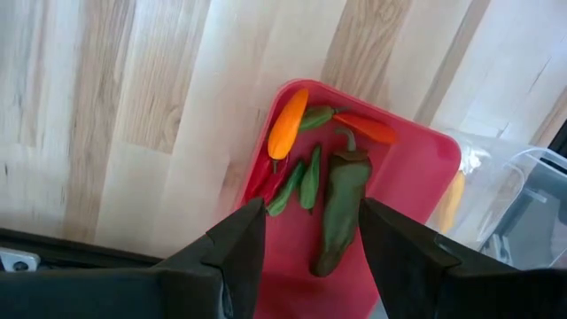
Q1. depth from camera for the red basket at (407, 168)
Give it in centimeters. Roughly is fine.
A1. 22 centimetres.

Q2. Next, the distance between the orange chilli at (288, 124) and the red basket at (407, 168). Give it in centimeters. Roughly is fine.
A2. 10 centimetres.

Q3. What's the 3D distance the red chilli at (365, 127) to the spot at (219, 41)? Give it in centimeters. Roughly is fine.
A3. 13 centimetres.

